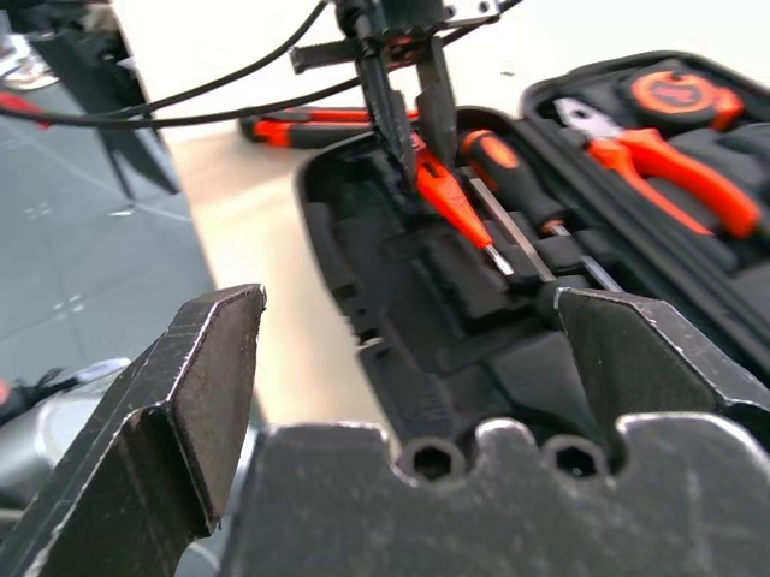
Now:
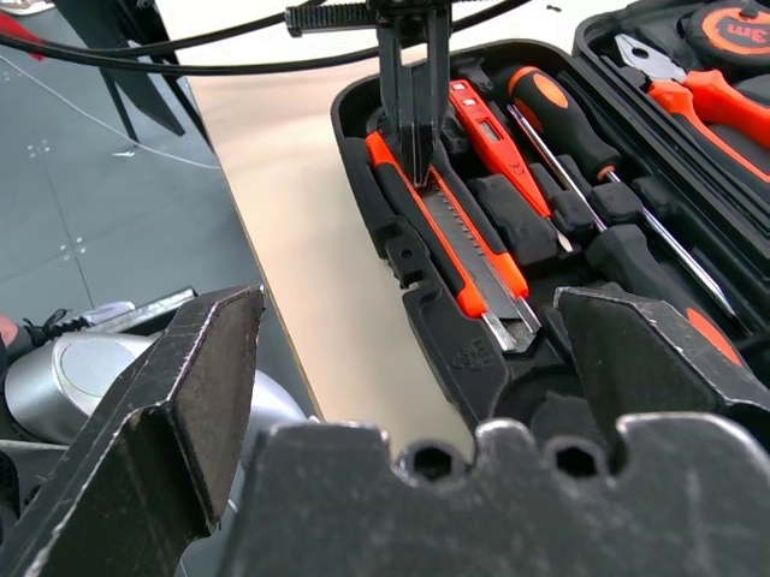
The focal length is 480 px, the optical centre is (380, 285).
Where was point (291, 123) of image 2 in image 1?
[263, 189]
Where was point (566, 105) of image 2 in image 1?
[515, 164]
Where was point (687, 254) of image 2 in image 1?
hidden
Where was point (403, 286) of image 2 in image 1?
[359, 343]
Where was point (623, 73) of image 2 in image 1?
[563, 134]
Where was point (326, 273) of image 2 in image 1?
[292, 332]
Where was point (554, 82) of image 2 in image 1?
[504, 143]
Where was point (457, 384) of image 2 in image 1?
[409, 436]
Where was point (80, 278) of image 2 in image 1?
[74, 336]
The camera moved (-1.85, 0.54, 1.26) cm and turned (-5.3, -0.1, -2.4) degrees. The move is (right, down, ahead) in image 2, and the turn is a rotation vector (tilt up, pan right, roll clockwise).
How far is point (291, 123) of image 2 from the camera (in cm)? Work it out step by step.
Match in image 1: (263, 189)
Lens distortion: small
Corrected for the turn = (263, 189) rotated by (5.3, 0.1, 2.4) degrees = (266, 137)
Shift in x = 266 - 291 = -25 px
Pixels from centre = 266 - 380 = -114 px
Depth = (focal length * move right - pixels from centre * move ahead) / shift = (480 * (-1.85) - (-114) * 1.26) / (-25) = (-888 - (-143.64)) / (-25) = -744.36 / (-25) = 29.8 cm
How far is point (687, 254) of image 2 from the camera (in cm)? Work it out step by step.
Match in image 1: hidden, so can't triangulate
Depth by eye ~ 20.0 cm
